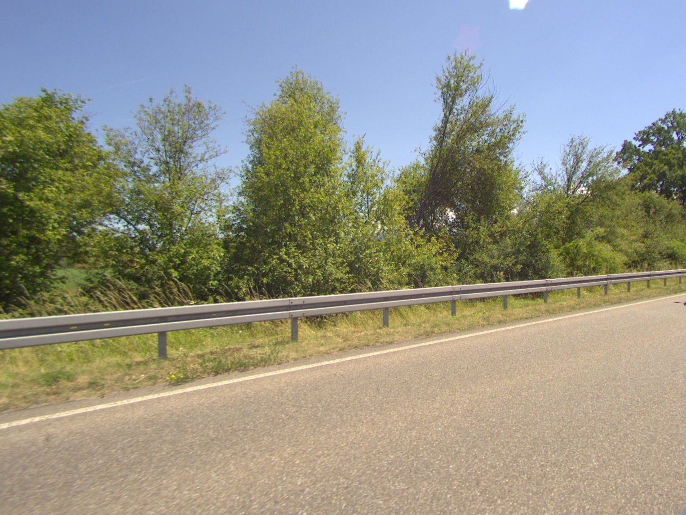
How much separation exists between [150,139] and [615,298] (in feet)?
43.9

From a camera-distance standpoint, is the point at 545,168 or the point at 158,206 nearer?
the point at 158,206

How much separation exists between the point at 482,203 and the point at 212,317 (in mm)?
16735

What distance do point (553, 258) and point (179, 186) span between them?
13502mm

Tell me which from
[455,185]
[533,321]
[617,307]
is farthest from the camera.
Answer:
[455,185]

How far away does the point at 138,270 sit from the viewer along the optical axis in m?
9.38

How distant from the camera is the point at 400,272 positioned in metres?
12.3

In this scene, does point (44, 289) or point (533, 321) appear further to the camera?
point (44, 289)

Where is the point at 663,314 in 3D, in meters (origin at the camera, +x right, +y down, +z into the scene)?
(7.48, 1.27, 9.98)

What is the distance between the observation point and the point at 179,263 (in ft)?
33.1

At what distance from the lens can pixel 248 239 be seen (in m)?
11.2

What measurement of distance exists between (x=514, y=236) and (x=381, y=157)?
18.8 feet

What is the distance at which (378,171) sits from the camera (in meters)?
14.2

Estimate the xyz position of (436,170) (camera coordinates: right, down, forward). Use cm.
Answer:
(399, -354, 1863)

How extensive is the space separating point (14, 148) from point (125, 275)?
422 centimetres

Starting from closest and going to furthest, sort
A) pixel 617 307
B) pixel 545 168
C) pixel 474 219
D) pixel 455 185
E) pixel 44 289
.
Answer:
pixel 617 307, pixel 44 289, pixel 474 219, pixel 455 185, pixel 545 168

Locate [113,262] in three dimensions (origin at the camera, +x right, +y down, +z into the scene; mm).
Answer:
(-4565, 88, 9230)

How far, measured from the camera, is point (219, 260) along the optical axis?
10.5m

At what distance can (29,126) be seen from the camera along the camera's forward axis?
11754 millimetres

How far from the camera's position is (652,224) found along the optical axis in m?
27.0

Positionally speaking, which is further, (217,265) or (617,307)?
(617,307)

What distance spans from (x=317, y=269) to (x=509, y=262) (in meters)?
8.39

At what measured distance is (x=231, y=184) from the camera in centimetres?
1027
